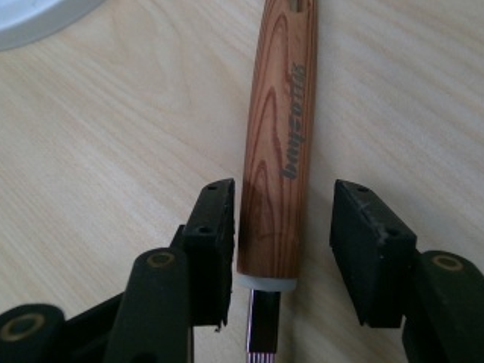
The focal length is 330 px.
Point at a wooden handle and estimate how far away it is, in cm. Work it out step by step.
Pixel: (281, 105)
Edges: (247, 134), (312, 140)
Size in pixels = sqrt((312 - 247)^2 + (140 - 134)^2) = 65 px
Physical size: about 2.3 cm
Distance = focal length * physical size / size in pixels = 330 * 2.3 / 65 = 11.7 cm
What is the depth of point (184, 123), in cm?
13.4
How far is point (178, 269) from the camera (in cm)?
6.5
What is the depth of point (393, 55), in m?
0.12
